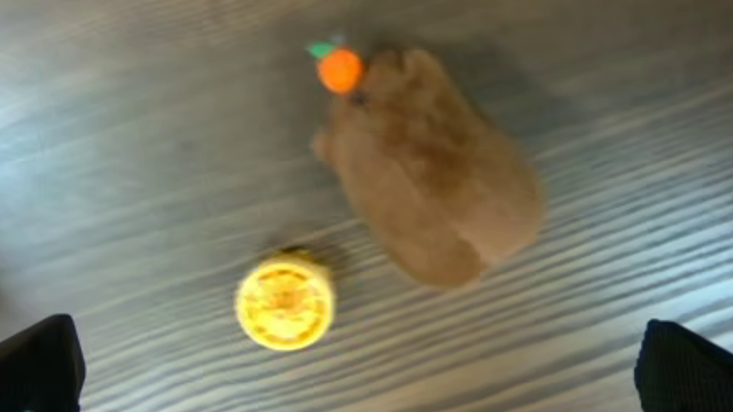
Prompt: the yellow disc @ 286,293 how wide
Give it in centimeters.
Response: Best guess: 5.2 cm.

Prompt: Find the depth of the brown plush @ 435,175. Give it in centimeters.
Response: Around 22.8 cm.

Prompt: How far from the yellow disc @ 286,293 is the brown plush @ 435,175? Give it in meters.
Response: About 0.121 m apart.

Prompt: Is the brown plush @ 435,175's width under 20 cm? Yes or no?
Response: yes

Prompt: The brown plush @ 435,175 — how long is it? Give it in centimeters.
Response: Roughly 9.9 cm at its longest.

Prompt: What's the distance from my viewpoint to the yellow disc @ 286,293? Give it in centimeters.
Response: It's roughly 30.0 cm from the lens.

